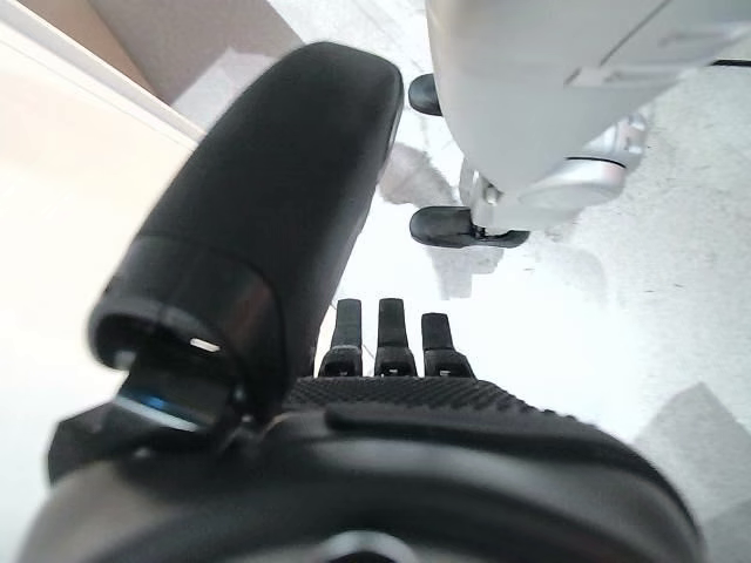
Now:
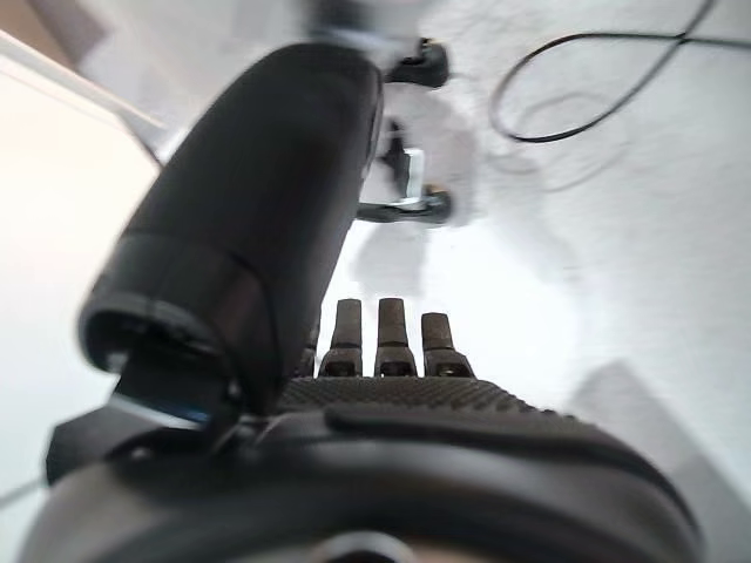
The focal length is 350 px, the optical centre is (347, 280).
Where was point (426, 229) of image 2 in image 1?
[499, 254]
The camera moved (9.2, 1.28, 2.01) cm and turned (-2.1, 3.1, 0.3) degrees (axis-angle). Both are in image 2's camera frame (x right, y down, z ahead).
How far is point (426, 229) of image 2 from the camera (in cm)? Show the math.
Same point in image 1: (499, 254)
Lens distortion: small
Corrected for the turn = (499, 254) rotated by (2.1, -3.1, -0.3) degrees = (477, 241)
Shift in x = 477 - 426 = 51 px
Pixels from centre = 477 - 347 = 130 px
Depth = (focal length * move right - pixels from centre * move ahead) / shift = (350 * 9.2 - 130 * 2.01) / 51 = (3220 - 261.3) / 51 = 2958.7 / 51 = 58.0 cm
